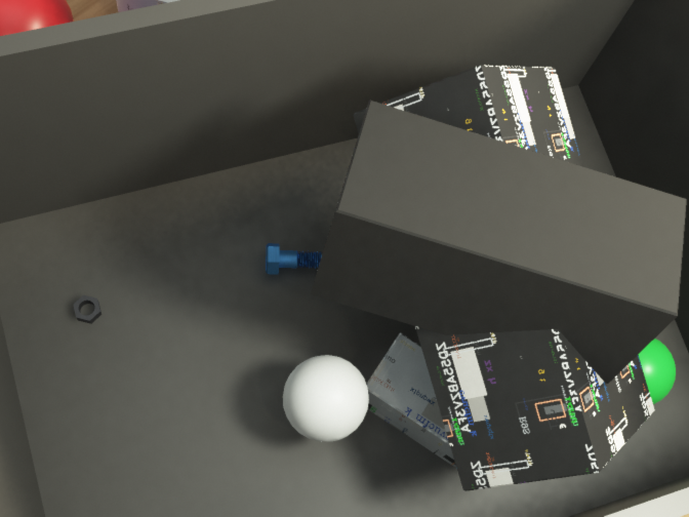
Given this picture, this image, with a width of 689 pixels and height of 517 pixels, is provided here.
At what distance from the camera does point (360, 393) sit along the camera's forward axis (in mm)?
495

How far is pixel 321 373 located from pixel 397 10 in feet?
0.577

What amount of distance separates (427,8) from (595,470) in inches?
8.85

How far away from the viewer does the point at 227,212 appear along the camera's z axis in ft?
1.898

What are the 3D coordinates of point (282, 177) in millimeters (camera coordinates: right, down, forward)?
(-36, -47, 589)

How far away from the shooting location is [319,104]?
1.780ft

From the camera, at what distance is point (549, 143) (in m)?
0.467

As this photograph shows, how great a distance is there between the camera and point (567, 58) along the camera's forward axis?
1.920 ft

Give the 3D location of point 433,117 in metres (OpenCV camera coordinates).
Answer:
(0.038, -0.061, 0.438)

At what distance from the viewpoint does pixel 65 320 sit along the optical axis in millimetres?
550

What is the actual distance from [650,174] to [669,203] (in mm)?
158

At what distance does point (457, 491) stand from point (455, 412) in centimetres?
10.4

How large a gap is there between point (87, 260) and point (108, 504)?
0.132m

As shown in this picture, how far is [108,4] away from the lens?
24.27 inches

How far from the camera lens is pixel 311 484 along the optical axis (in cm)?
53.5

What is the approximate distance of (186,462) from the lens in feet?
1.748

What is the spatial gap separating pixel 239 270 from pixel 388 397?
4.56 inches

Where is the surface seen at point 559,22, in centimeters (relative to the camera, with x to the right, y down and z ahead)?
(11.4, -12.6, 53.6)
